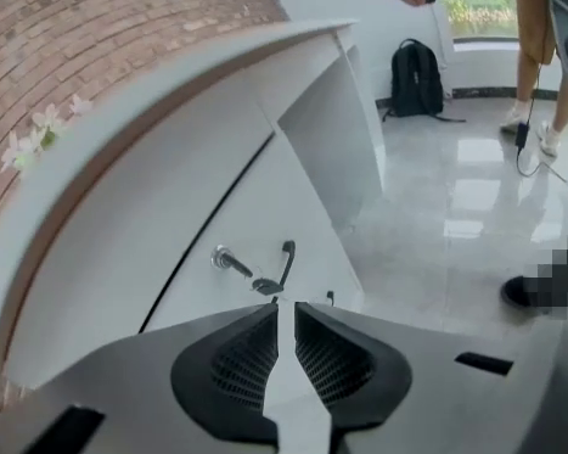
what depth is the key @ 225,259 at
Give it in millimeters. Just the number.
158
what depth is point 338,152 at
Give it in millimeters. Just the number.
768
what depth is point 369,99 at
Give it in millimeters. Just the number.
739
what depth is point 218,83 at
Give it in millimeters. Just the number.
140
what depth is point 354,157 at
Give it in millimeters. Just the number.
760
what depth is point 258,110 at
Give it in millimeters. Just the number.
184
